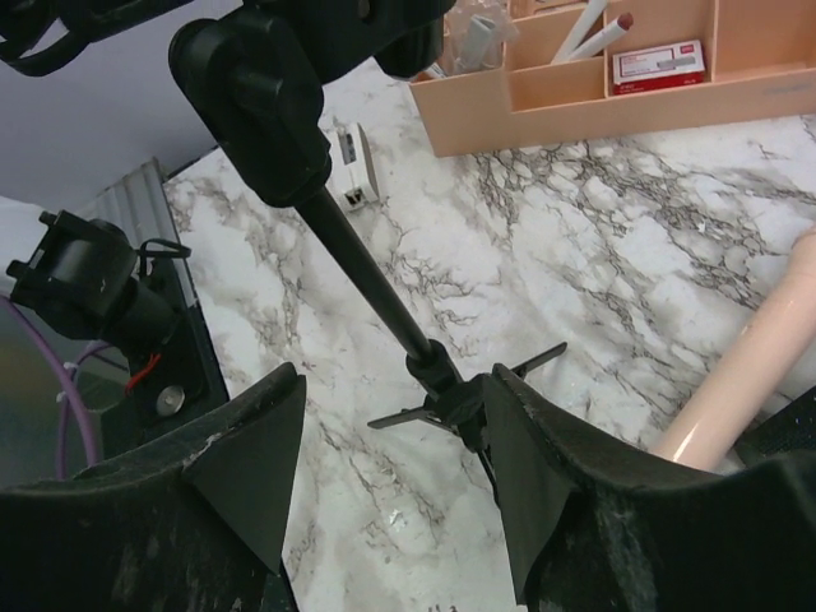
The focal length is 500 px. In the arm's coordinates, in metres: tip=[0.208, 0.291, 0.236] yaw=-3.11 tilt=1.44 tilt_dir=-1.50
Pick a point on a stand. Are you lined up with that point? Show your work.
Stand: pixel (242, 69)
Spot straight below the gripper: (502, 511)
Offset right in the image ≈ -0.001 m
Offset up in the image ≈ 0.028 m
Image right, in the arm's axes = (cos(yaw), sin(yaw)) = (cos(-3.11), sin(-3.11)) = (-1.000, -0.032)
Image up, in the arm's axes = (-sin(yaw), cos(yaw)) = (0.032, -1.000)
Move = offset right * image right + offset up * image up = -0.001 * (-1.000, -0.032) + 0.028 * (0.032, -1.000) = (0.002, -0.028) m
Target = tip + move = (0.208, 0.291) + (0.002, -0.028) = (0.210, 0.263) m
Length of the move = sqrt(0.002^2 + (-0.028)^2) = 0.028 m
Lined up (within 0.02 m)? 0.028 >= 0.02, so no
